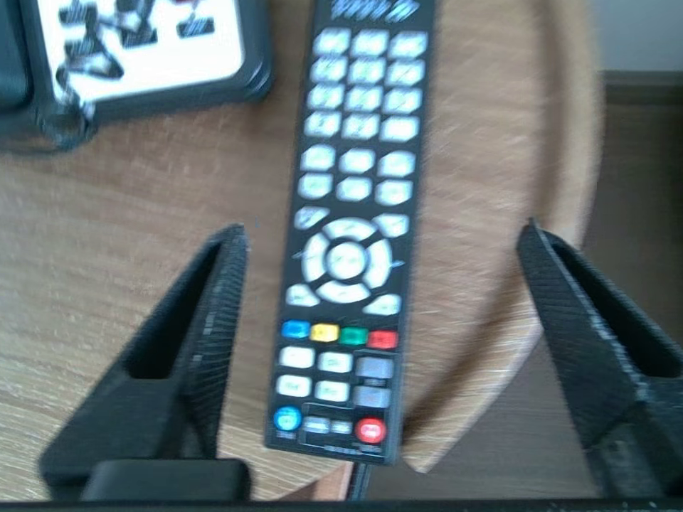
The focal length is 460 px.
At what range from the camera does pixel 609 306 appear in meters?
0.10

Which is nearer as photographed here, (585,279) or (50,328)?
(585,279)

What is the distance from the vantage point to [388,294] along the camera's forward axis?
0.582ft

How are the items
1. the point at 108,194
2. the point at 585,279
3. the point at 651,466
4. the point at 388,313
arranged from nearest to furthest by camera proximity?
the point at 651,466
the point at 585,279
the point at 388,313
the point at 108,194

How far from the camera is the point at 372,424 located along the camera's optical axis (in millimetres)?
174

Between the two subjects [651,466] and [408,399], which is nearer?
[651,466]

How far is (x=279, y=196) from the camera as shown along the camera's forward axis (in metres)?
0.22

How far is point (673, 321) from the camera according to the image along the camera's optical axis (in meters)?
0.65

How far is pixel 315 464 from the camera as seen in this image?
19.6 centimetres

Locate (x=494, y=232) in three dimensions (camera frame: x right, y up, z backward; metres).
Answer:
(0.066, 0.010, -0.198)

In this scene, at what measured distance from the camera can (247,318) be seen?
0.689ft

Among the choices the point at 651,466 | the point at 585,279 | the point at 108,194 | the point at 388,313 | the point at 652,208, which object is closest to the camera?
the point at 651,466

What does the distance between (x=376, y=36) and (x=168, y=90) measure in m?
0.09

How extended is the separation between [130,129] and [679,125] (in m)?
0.76

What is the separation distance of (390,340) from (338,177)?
68 millimetres

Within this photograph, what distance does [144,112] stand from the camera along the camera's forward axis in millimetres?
197

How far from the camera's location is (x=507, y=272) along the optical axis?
192 millimetres

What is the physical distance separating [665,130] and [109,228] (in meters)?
0.77

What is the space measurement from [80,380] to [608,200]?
2.362 feet

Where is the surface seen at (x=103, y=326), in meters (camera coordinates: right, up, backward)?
(-0.115, -0.034, -0.222)

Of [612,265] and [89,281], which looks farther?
[612,265]

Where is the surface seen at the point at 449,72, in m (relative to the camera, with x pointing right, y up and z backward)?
(0.050, 0.086, -0.212)
